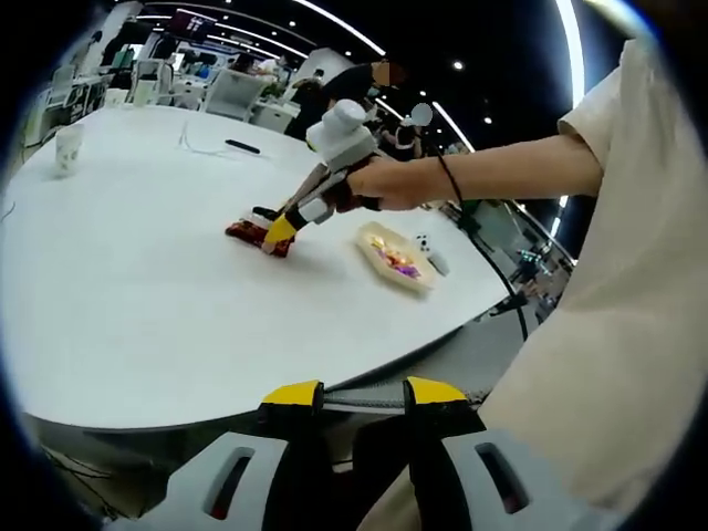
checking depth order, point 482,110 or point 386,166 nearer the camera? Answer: Point 386,166
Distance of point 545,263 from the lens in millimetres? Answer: About 3917 millimeters
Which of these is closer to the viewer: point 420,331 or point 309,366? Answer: Point 309,366
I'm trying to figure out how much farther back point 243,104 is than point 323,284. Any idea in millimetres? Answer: About 1109 millimeters
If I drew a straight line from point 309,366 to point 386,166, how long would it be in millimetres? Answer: About 240 millimeters
